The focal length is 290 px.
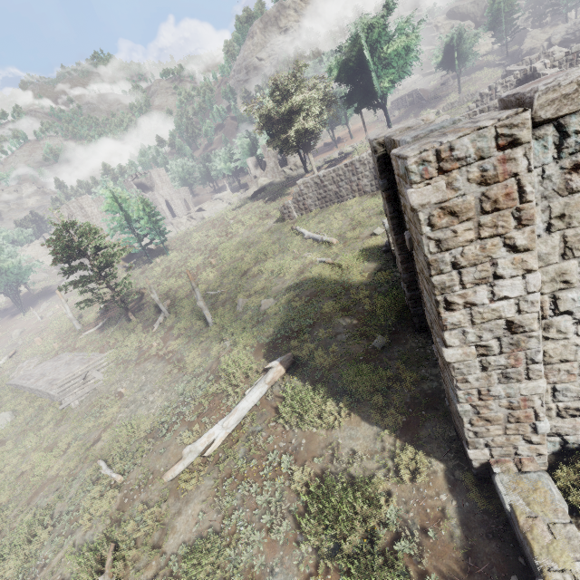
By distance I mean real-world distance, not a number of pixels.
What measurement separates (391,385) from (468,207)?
652 cm

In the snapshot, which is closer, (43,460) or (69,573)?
(69,573)

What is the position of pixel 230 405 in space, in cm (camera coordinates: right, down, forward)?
(-218, 424, 1063)

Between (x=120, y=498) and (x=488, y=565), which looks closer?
(x=488, y=565)

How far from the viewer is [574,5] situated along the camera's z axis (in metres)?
46.3

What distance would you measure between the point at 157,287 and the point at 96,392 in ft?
43.9

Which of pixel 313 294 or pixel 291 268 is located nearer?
pixel 313 294

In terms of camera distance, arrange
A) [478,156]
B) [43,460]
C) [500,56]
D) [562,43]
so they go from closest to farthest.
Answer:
[478,156], [43,460], [562,43], [500,56]

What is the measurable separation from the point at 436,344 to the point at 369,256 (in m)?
10.3

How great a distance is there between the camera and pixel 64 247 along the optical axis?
21.2 meters

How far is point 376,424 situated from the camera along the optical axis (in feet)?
26.5

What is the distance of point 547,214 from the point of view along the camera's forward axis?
3.82m

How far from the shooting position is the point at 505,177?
3.40m

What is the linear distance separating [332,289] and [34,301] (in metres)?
64.8

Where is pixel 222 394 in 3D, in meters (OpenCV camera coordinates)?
(-2.59, 4.01, 11.11)

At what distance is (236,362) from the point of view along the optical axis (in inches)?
455

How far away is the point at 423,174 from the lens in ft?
11.6

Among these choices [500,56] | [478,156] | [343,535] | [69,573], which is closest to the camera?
[478,156]

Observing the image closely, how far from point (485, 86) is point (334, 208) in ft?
134

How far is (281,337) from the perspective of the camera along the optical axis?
12477mm

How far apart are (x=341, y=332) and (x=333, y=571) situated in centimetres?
695

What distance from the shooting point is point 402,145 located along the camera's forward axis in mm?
4746

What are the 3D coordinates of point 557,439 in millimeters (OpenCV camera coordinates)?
(5216, 2921, 5648)
